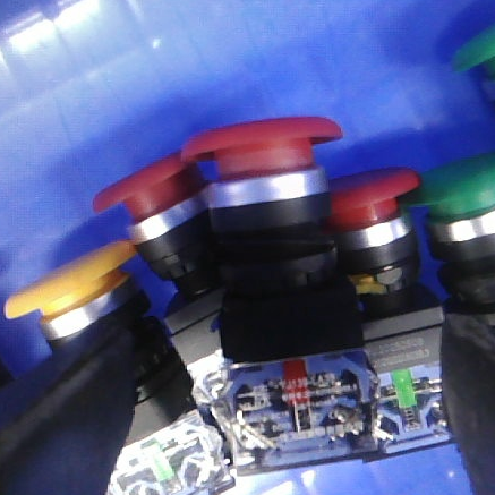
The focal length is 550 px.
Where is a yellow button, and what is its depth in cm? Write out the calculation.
Pixel: (92, 275)
Opposite edges: (62, 266), (82, 305)
Size in the image = √((82 − 62)² + (305 − 266)²) = 44 px
Real size ≈ 1.2 cm
Depth = focal length × real size / size in the image = 550 × 1.2 / 44 = 15.0 cm
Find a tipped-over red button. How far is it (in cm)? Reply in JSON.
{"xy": [364, 196], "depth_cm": 14.6}
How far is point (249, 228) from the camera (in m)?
0.13
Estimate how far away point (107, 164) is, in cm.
17.4
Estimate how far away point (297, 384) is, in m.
0.12
